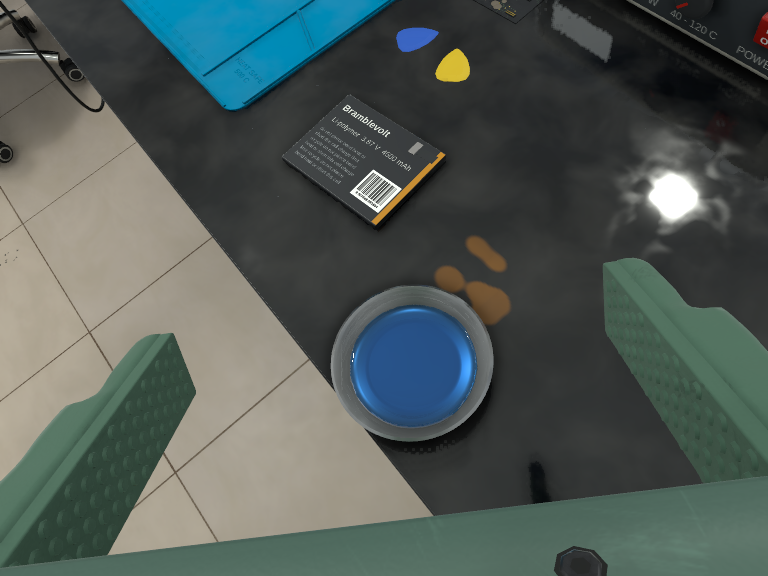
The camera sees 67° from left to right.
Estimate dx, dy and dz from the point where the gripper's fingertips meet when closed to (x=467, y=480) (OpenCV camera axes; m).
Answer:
(0.039, 0.080, 0.123)

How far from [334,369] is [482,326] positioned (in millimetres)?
76

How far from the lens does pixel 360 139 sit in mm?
367

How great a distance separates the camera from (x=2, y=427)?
4.021 ft

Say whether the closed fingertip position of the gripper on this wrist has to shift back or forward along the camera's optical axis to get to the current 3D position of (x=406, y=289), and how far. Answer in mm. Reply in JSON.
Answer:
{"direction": "forward", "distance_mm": 148}

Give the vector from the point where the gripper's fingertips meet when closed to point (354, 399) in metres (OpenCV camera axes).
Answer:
(-0.015, 0.044, 0.134)

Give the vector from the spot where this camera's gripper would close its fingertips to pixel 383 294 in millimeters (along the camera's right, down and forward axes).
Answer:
(-1, -8, 148)

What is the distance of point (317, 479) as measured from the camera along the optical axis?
107.5cm

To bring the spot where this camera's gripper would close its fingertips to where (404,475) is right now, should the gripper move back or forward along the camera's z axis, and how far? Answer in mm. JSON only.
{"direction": "forward", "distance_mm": 128}

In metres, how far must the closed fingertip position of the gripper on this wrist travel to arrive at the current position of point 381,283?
0.175

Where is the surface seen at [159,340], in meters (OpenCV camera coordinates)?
(-0.058, 0.014, 0.150)

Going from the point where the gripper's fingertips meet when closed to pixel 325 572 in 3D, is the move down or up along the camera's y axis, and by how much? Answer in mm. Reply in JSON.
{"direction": "down", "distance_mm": 18}

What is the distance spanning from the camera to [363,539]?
0.205 ft

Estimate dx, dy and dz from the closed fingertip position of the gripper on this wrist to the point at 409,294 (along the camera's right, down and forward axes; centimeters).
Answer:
(1.3, -0.8, 15.0)

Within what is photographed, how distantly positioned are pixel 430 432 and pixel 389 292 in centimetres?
7.5

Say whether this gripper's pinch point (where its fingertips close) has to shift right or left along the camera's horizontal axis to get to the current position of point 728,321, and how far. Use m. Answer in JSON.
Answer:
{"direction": "right", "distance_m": 0.064}

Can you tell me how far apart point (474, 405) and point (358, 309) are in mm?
76

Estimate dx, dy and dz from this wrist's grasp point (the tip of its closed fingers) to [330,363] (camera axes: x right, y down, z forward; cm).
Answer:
(-2.9, 2.9, 15.9)

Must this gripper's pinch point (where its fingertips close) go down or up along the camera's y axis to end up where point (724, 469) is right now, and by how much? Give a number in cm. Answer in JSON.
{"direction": "down", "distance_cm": 1.7}

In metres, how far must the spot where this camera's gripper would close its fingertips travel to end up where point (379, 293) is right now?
0.149
